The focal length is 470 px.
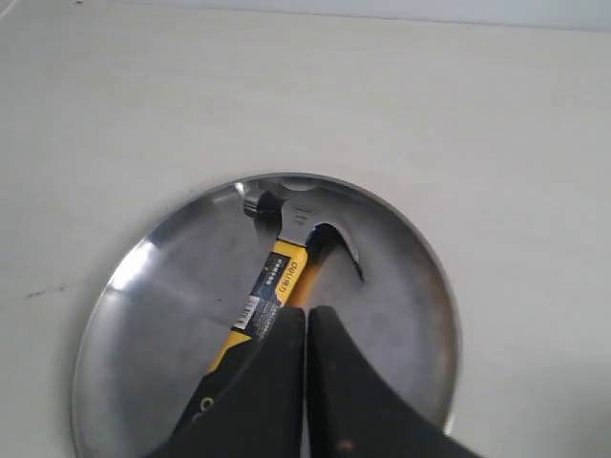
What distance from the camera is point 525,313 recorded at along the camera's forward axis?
11.69 inches

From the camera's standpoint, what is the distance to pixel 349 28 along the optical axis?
47.4 cm

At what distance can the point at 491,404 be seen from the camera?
0.276 m

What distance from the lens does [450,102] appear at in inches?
15.61

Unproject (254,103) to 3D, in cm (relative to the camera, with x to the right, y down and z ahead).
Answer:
(-4.8, -10.2, 45.2)

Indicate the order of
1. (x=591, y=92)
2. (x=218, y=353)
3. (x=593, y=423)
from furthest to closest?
(x=591, y=92), (x=218, y=353), (x=593, y=423)

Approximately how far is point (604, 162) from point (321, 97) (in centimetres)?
23.1

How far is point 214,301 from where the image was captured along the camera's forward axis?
346 millimetres

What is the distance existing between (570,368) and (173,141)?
365 millimetres

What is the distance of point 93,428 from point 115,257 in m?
0.133

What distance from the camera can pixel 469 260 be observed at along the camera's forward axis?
32.2cm

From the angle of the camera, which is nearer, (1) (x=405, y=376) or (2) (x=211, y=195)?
(1) (x=405, y=376)

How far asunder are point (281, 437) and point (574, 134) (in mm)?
364

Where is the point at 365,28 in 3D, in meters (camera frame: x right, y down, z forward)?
(0.060, -0.180, 0.468)

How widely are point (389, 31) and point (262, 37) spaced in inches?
5.25

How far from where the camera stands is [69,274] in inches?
15.64

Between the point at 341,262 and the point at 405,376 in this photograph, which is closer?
the point at 405,376

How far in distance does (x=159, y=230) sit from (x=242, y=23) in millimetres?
267

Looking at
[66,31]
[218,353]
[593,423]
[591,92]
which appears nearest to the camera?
[593,423]

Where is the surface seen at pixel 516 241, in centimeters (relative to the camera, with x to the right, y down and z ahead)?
(14.4, 2.2, 32.2)

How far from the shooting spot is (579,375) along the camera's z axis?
27.3cm

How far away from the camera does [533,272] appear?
0.309m

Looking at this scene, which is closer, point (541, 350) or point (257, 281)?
point (541, 350)
